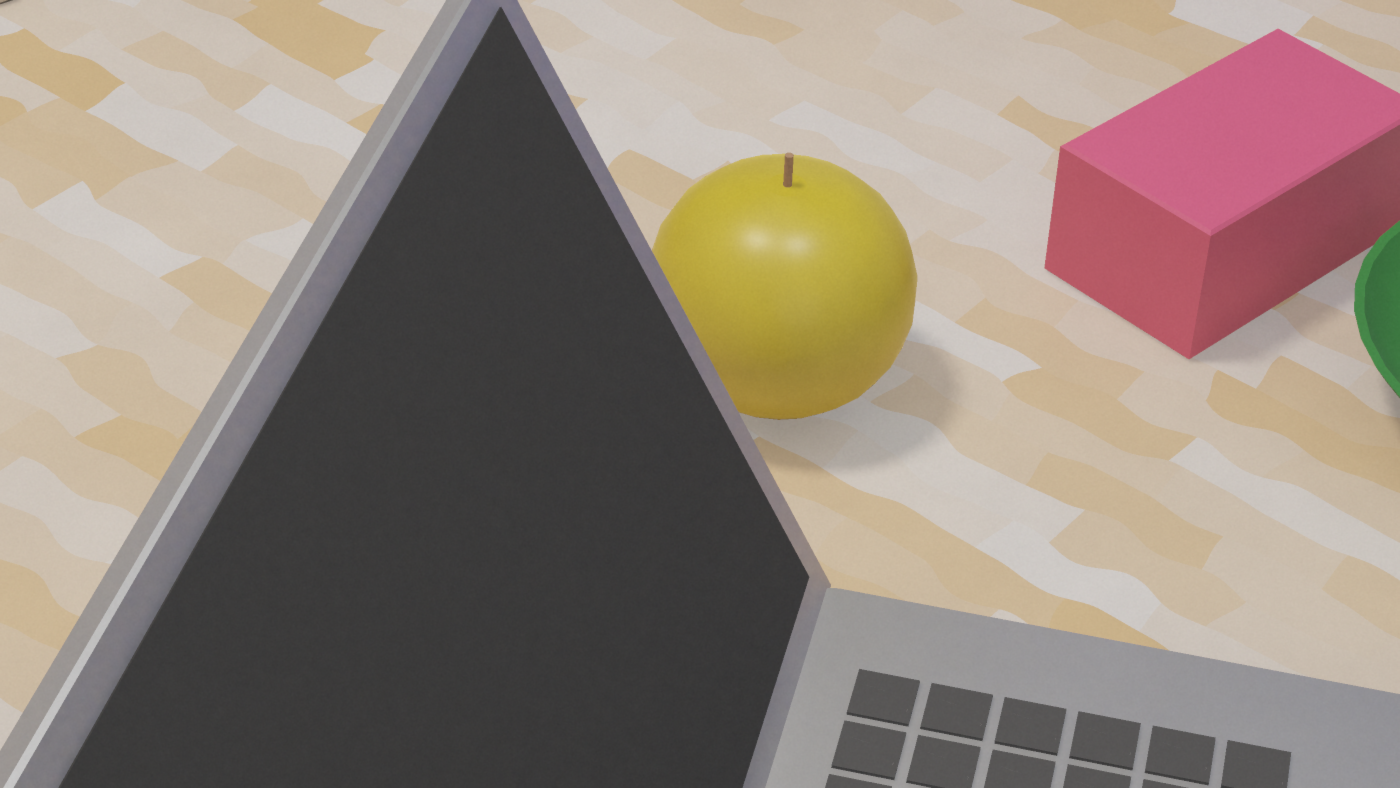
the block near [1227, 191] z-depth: 86 centimetres
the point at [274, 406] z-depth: 56 centimetres
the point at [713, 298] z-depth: 80 centimetres
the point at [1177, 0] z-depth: 103 centimetres
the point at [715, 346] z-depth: 81 centimetres
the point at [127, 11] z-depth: 100 centimetres
